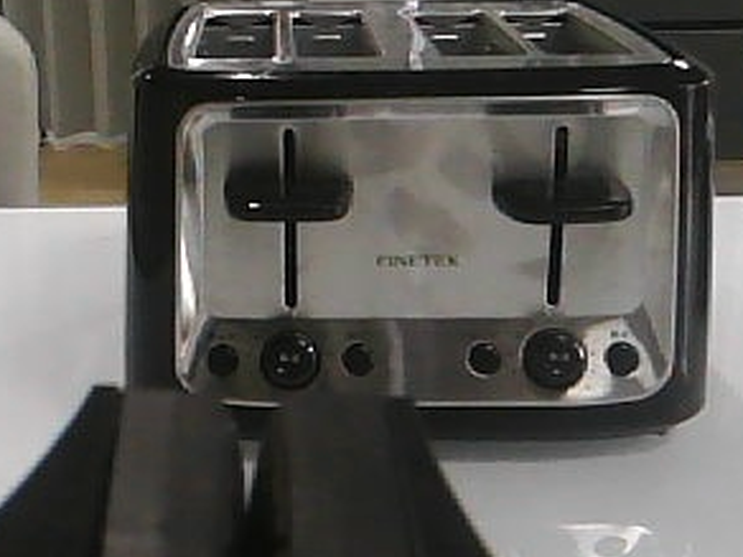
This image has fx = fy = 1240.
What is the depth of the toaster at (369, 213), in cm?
53.3
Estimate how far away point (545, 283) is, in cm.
54.5
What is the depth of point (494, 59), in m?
0.54
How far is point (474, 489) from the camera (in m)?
0.54
